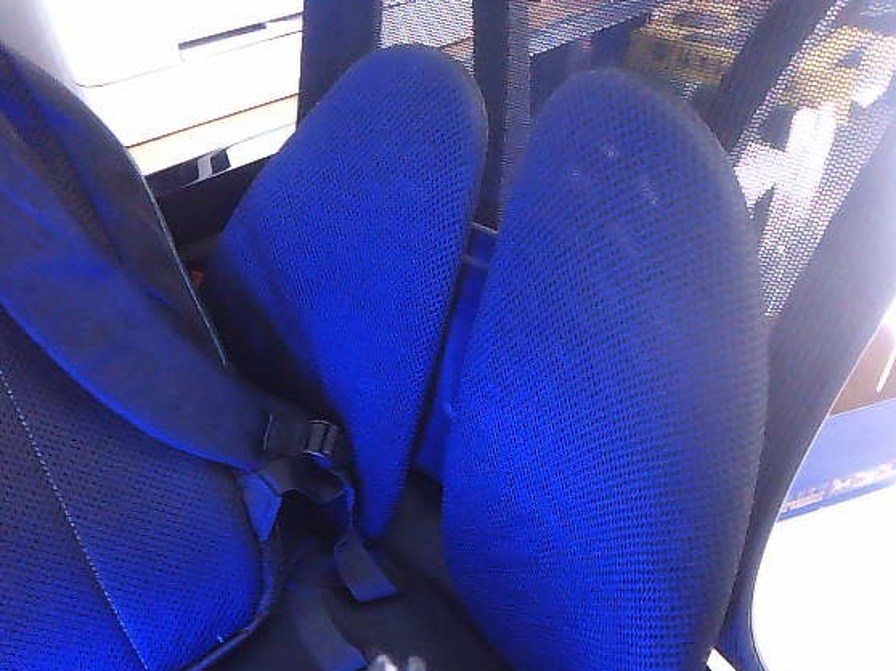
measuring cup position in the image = measuring cup not visible
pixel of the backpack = (x=76, y=482)
